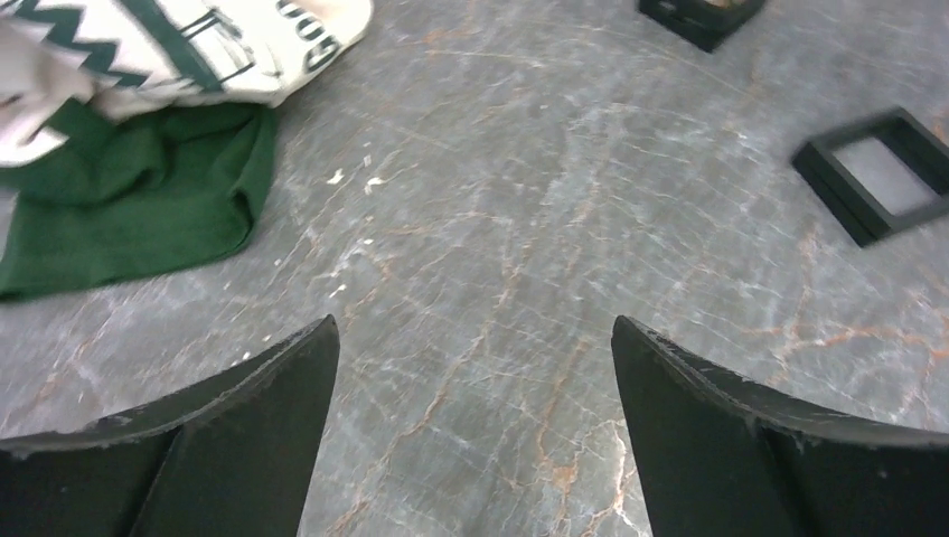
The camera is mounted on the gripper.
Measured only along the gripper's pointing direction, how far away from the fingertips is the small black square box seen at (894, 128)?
6.8 inches.
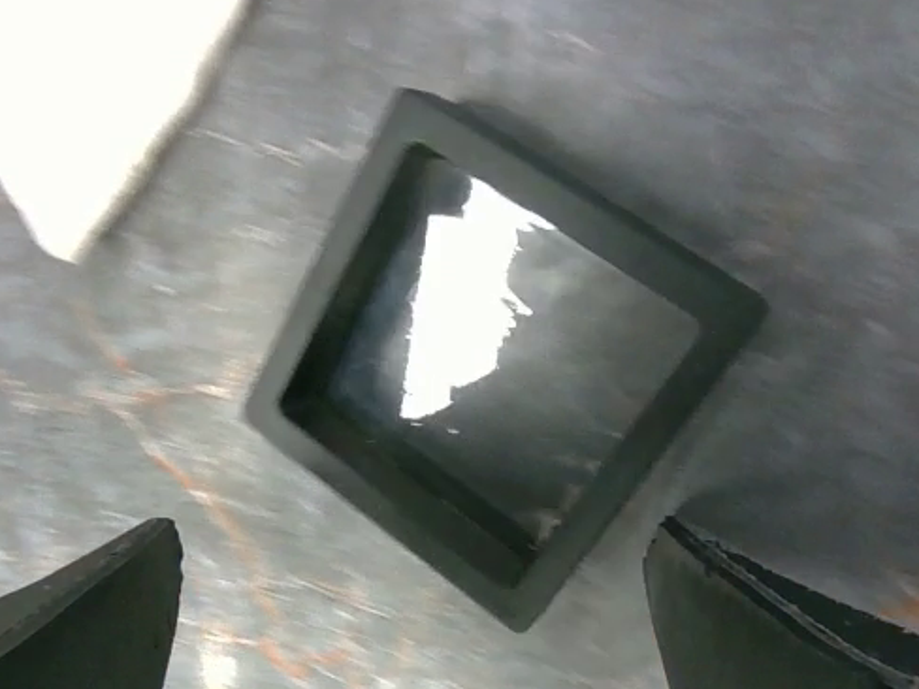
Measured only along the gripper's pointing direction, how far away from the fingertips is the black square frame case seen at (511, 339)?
1.2 inches.
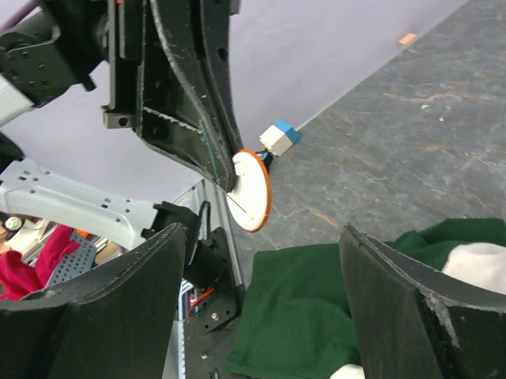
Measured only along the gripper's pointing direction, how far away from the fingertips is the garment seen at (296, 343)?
1.2 inches.
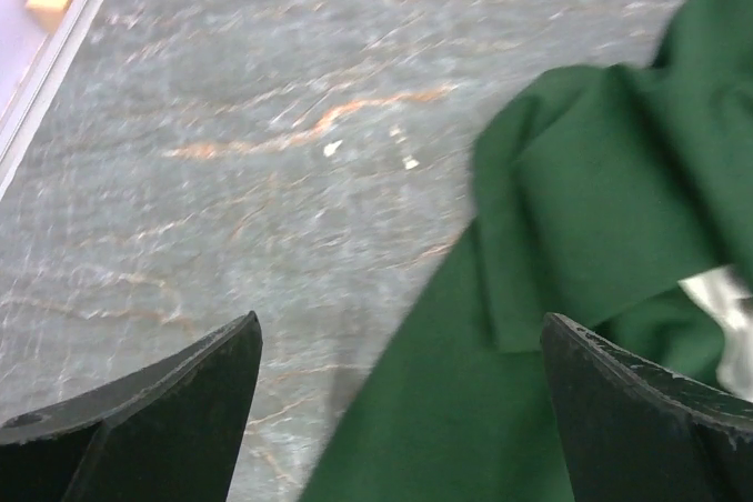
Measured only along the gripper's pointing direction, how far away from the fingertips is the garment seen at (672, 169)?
3.5 inches.
